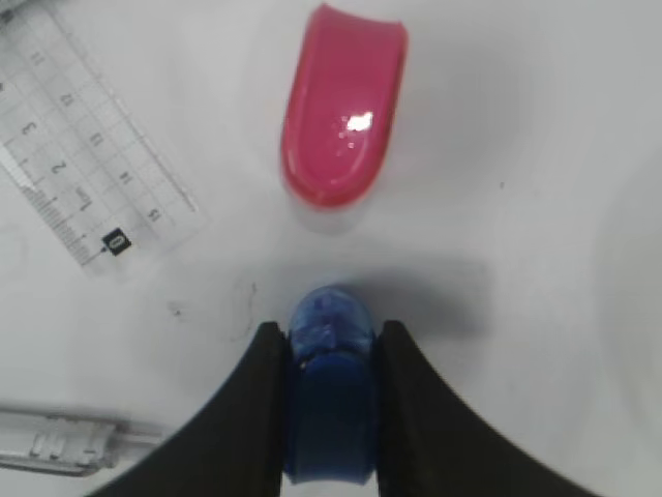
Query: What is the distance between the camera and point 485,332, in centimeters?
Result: Maybe 13.3 centimeters.
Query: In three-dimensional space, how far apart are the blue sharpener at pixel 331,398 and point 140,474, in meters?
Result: Close to 0.042 meters.
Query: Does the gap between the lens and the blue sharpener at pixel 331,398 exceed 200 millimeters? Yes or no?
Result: No
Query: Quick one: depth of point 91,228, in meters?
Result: Around 0.115 meters.
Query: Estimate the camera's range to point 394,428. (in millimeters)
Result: Point 394,428 sits about 85 millimeters away.
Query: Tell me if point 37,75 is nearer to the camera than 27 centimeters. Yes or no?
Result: Yes
